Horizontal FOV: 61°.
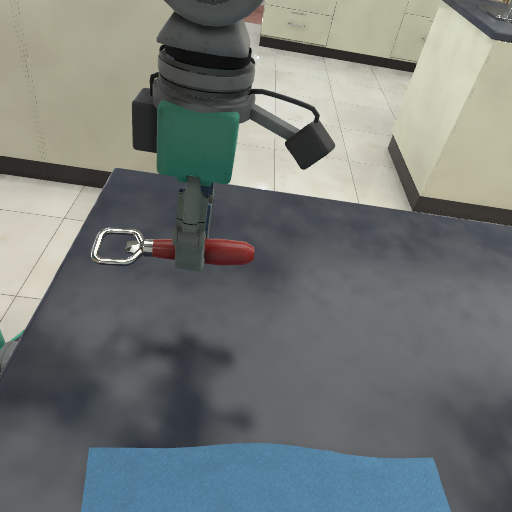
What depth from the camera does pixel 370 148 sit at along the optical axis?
9.092ft

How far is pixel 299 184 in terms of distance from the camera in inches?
91.27

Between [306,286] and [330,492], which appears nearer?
[330,492]

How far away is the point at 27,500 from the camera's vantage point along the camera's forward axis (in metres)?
0.290

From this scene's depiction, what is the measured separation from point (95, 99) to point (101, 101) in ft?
0.078

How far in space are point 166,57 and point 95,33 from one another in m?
1.577

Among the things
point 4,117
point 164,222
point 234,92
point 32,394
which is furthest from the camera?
point 4,117

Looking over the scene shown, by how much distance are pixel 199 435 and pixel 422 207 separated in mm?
2172

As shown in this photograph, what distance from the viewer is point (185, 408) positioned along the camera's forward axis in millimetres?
355

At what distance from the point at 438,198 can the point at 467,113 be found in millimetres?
452

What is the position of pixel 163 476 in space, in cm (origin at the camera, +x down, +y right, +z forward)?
(15.9, -6.7, 31.2)

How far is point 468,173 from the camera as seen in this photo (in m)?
2.125

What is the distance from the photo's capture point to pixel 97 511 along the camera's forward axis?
290 mm

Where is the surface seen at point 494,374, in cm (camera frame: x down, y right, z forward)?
(11.7, 23.6, 42.9)

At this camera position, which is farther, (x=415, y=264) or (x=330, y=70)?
(x=330, y=70)

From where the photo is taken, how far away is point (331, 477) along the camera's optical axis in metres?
0.329

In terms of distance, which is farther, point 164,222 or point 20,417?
point 164,222

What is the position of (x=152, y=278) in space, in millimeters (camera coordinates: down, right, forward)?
(24, -109, 456)

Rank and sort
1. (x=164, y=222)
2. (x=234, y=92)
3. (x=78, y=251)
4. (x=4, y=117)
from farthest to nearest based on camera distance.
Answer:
1. (x=4, y=117)
2. (x=164, y=222)
3. (x=78, y=251)
4. (x=234, y=92)

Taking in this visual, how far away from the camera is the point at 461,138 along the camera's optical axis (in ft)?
6.582

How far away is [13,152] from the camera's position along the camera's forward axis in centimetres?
191.8

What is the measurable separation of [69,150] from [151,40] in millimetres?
627

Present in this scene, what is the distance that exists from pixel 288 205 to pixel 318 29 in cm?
382.0
